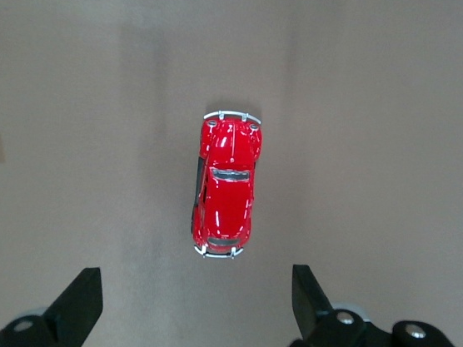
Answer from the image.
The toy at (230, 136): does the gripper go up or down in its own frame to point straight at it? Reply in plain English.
It's up in the gripper's frame.
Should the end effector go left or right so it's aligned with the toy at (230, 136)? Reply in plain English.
Hmm, right.
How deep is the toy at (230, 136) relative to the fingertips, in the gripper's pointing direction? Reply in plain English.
2.8 inches.
